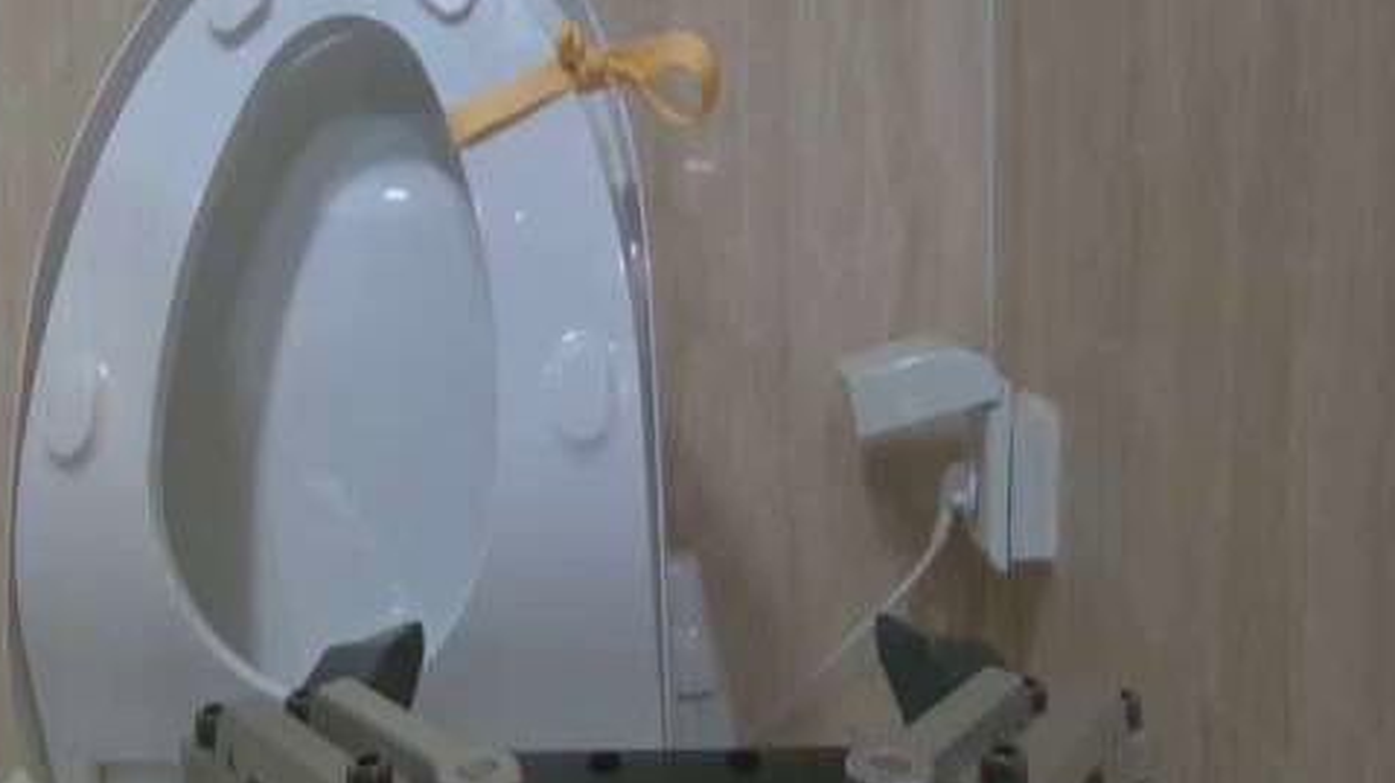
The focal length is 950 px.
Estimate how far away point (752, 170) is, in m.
0.858
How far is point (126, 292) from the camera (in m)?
0.552
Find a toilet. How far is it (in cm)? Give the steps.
Location: (339, 374)
Opposite edges: (24, 377), (650, 343)
Size in pixels = sqrt((650 - 24)**2 + (377 - 343)**2) = 627 px
True size ~ 37.1 cm
Distance from the camera = focal length * true size / size in pixels = 950 * 37.1 / 627 = 56.2 cm
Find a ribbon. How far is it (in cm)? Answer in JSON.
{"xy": [508, 100], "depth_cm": 54.6}
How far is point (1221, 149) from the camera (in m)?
0.473
